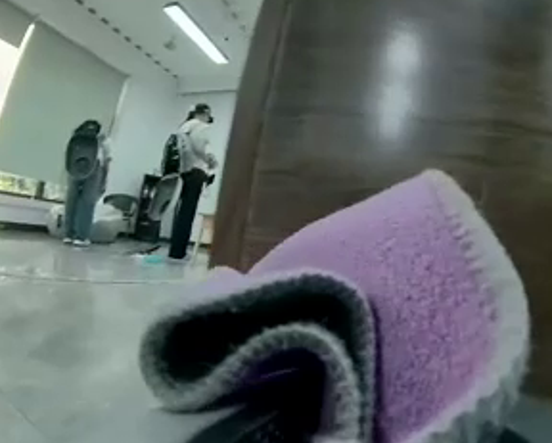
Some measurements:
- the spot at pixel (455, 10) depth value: 0.480 metres
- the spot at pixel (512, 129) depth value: 0.424 metres
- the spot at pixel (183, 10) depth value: 2.741 metres
